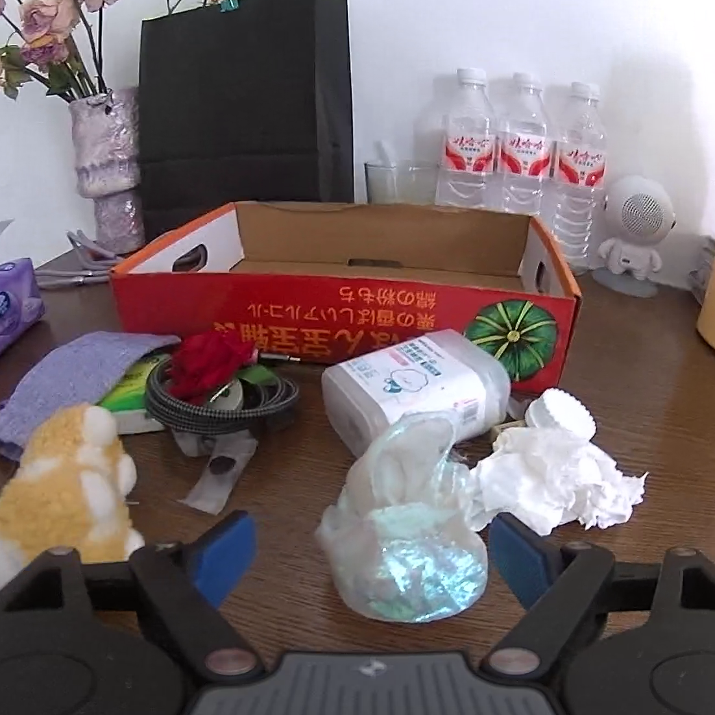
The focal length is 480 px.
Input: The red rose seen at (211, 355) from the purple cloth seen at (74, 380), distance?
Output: 10.3 cm.
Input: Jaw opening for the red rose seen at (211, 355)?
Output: 5.1 cm.
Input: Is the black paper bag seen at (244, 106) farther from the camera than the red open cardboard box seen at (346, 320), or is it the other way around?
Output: The black paper bag.
